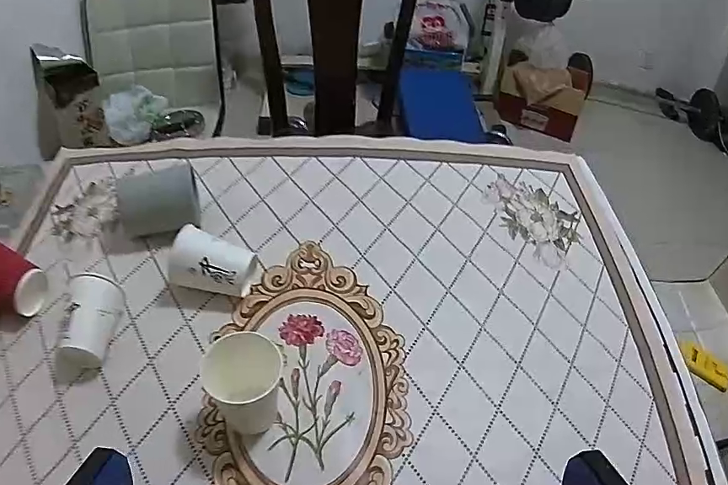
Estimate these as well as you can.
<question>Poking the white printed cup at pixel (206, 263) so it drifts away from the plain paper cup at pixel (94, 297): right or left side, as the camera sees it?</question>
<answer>Left.</answer>
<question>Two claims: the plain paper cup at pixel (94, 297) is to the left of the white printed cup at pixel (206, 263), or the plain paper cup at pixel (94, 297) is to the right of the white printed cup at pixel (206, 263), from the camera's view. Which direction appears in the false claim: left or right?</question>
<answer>Right.</answer>
